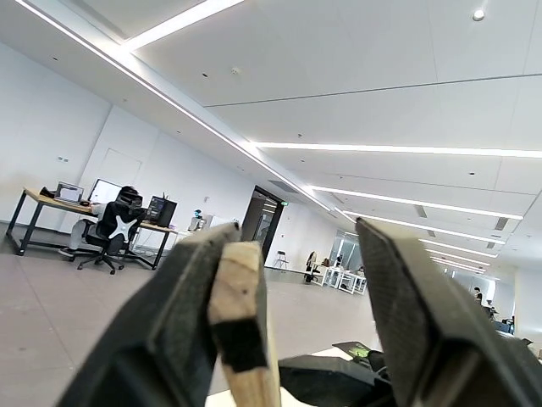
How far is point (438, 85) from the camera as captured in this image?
207.5 centimetres

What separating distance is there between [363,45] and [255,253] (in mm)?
2378

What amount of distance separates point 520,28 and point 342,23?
1.107 m

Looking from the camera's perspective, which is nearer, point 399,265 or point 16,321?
point 399,265

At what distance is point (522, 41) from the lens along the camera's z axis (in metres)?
1.548

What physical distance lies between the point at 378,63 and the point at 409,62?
0.233 meters

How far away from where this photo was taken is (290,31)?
206.1cm

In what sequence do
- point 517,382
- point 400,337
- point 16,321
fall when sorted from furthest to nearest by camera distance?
1. point 16,321
2. point 400,337
3. point 517,382

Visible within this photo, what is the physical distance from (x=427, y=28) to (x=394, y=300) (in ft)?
7.436

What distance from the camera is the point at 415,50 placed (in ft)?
6.135

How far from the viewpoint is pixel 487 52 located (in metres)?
1.698

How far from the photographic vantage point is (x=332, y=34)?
196.5 centimetres

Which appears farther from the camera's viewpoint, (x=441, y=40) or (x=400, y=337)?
(x=441, y=40)

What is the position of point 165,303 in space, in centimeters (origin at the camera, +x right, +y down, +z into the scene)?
(-2.9, 2.1, 6.1)

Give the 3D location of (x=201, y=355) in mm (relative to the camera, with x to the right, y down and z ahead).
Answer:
(-23, 37, 68)

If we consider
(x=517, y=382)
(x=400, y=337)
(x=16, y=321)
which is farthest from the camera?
(x=16, y=321)

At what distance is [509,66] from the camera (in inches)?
68.12

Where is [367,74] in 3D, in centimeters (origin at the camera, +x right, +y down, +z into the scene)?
(69.2, -121.4, 219.4)

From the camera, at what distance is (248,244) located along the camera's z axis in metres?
0.083

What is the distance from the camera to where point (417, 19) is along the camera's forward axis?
1.670 meters

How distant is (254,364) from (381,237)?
0.162 feet

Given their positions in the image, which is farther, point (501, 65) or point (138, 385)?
point (501, 65)
